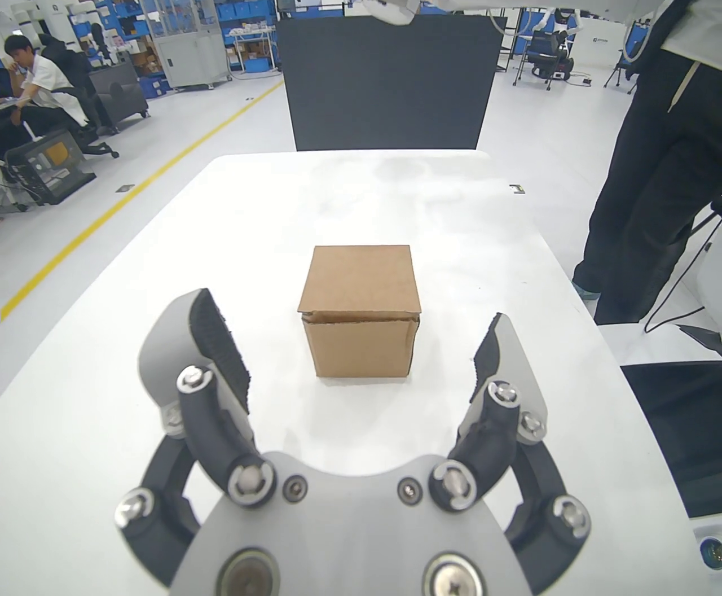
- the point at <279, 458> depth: 6 centimeters.
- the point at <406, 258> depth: 21 centimeters.
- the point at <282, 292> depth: 31 centimeters.
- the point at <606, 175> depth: 196 centimeters.
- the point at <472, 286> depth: 30 centimeters.
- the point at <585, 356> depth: 24 centimeters.
